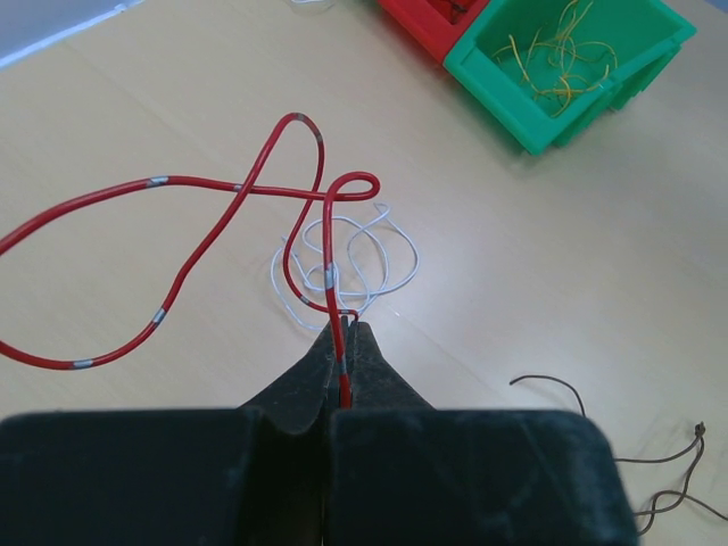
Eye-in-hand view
(1) Given the surface at x=552, y=156 and the surface at x=292, y=452, return the one farther from the camera.
Solution: surface at x=552, y=156
(2) the depth at the surface at x=511, y=329 in millimeters? Leave out the unit.
Solution: 324
(3) farther from camera: the surface at x=538, y=211 or the surface at x=97, y=259?
Solution: surface at x=538, y=211
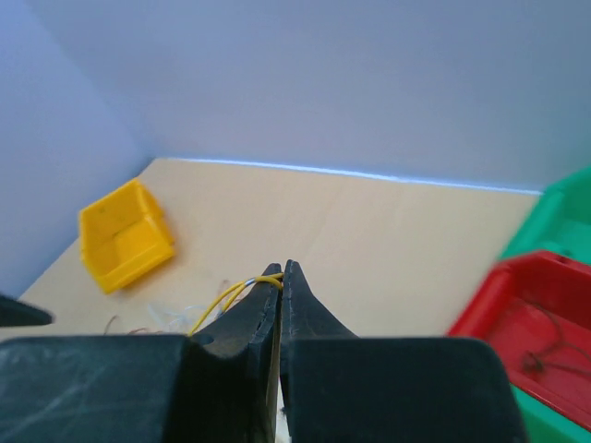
(4) Given the surface at x=394, y=32 and the surface at x=231, y=66, return the one farther from the camera.
Solution: surface at x=231, y=66
(5) the depth at the surface at x=295, y=14 in millimeters? Leave out the unit.
Solution: 422
(6) farther from camera: the surface at x=364, y=324 or the surface at x=343, y=189?
Solution: surface at x=343, y=189
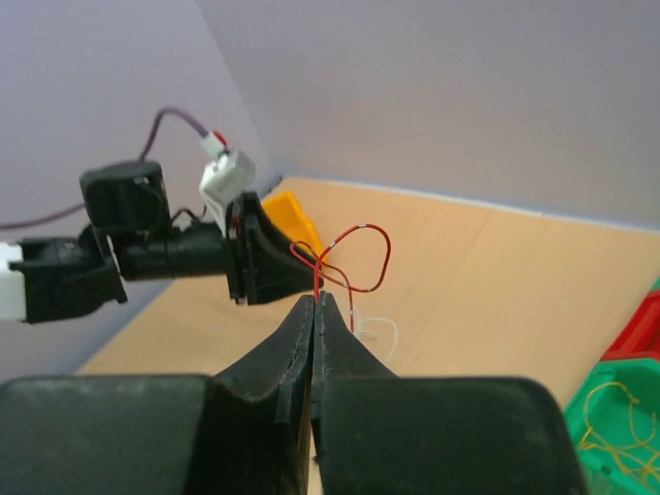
(7) Given the surface at x=273, y=356 and the surface at x=66, y=15, return the one farther from the camera.
Solution: surface at x=66, y=15
(8) the depth at the surface at x=621, y=479 in millimeters? Leave out the unit.
Solution: 310
(9) farther from camera: the surface at x=176, y=32 or the surface at x=368, y=55?
Solution: surface at x=176, y=32
